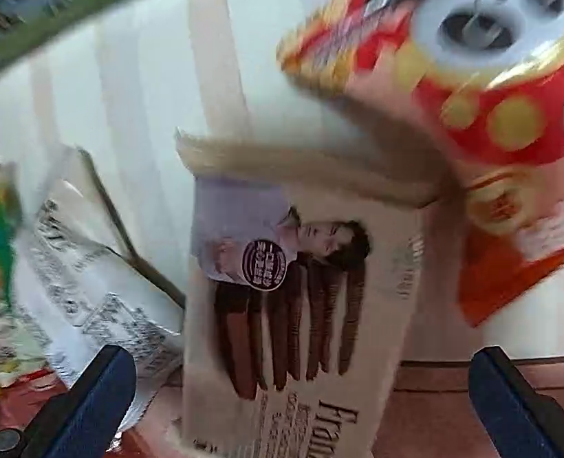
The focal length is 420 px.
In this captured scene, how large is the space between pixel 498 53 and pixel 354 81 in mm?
37

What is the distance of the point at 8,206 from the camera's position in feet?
0.509

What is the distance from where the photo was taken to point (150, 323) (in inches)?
5.34

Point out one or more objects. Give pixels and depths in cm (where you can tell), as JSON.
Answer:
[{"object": "white packet", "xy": [98, 287], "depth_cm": 13.9}, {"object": "biscuit pack", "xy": [297, 314]}]

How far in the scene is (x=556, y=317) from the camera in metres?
0.104

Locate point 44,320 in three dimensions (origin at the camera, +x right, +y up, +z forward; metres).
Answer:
(-0.098, -0.037, 0.153)

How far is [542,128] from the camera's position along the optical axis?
0.083 m

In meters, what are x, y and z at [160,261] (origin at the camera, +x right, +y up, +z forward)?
(-0.038, -0.010, 0.130)

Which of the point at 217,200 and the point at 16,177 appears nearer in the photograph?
the point at 217,200

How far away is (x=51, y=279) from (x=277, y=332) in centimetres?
9.2

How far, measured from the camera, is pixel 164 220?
4.96 inches

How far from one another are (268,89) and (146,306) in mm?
79

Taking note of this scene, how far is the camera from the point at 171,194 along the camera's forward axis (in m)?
0.124

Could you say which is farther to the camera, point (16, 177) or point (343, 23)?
point (16, 177)

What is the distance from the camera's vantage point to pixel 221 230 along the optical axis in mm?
120

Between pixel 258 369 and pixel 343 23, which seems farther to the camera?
pixel 258 369

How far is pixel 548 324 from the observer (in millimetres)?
105

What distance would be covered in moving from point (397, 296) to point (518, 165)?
0.046m
